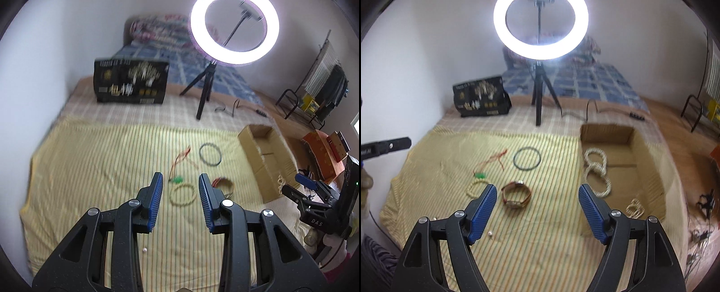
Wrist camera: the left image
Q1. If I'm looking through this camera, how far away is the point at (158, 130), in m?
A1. 0.382 metres.

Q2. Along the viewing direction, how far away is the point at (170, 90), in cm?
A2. 52.9 centimetres.

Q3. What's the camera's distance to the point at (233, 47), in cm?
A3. 129.9 centimetres.

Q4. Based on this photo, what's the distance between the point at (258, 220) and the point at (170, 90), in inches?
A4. 21.2 inches.

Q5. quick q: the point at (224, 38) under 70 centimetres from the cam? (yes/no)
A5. No.

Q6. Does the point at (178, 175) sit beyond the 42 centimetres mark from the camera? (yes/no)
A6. No.

